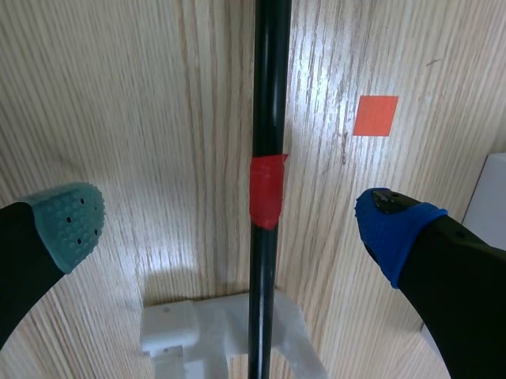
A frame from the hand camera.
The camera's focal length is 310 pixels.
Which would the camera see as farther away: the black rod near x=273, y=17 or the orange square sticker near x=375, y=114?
orange square sticker

